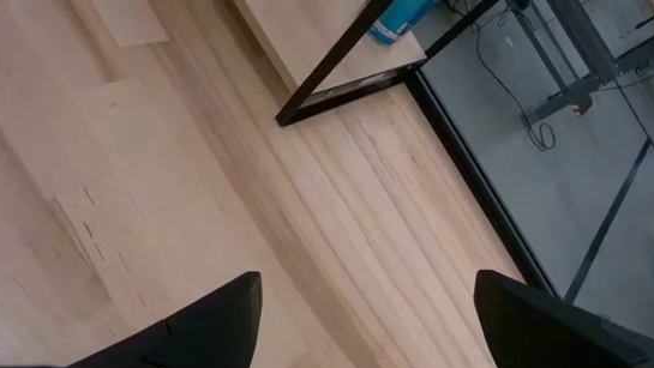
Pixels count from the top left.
### According to the camera on the gripper, do we move up or down to point at the blue can?
up

### Determine the axial distance between the fingertips and the blue can. (in inches)
approximately 13 inches

### Is the target, the blue can, left or right of where the fingers are?
right

